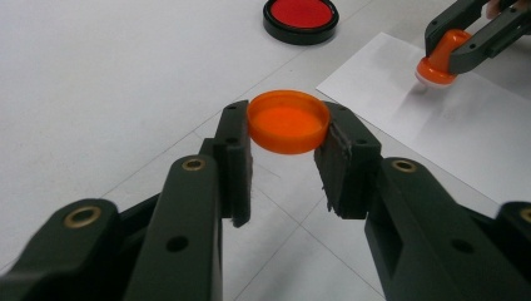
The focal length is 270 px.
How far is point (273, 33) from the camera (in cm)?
23.8
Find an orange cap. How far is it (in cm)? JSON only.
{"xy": [288, 116], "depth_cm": 10.5}
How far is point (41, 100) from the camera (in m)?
0.190
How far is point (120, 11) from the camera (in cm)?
25.4
